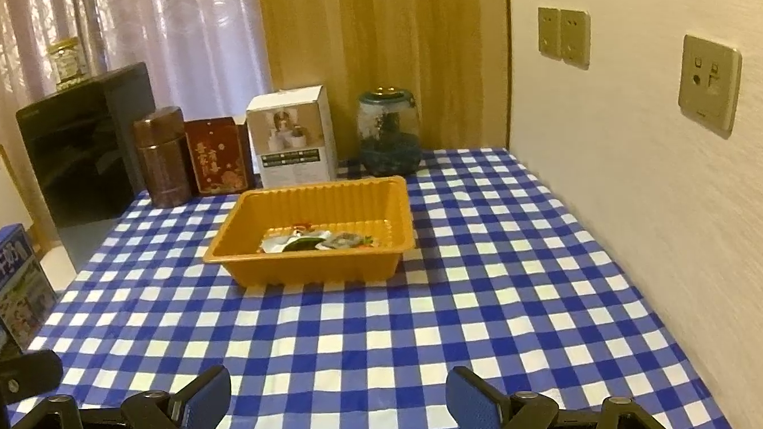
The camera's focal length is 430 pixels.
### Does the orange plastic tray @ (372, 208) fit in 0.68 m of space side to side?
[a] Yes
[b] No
a

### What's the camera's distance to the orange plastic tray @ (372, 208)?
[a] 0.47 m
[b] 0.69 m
b

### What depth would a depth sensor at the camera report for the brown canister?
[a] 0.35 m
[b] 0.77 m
b

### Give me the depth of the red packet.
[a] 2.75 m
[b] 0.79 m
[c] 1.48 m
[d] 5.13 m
b

